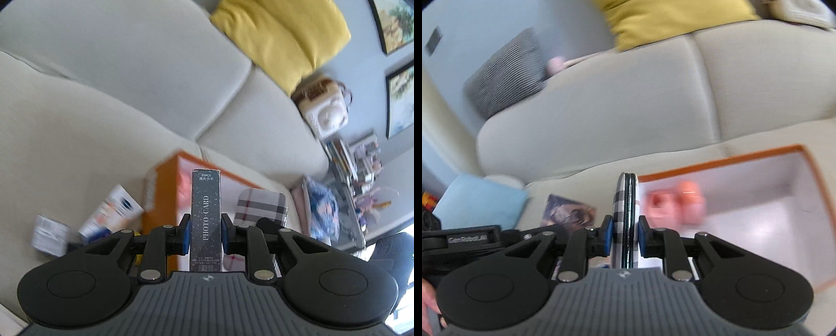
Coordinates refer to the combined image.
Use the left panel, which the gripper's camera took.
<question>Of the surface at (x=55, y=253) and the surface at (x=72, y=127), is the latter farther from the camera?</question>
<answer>yes</answer>
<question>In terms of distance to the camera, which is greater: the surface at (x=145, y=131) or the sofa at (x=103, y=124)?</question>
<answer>the surface at (x=145, y=131)</answer>
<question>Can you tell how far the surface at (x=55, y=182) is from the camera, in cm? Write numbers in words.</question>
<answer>twenty-one centimetres</answer>
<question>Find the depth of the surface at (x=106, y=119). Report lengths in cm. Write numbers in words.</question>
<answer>thirty-two centimetres</answer>
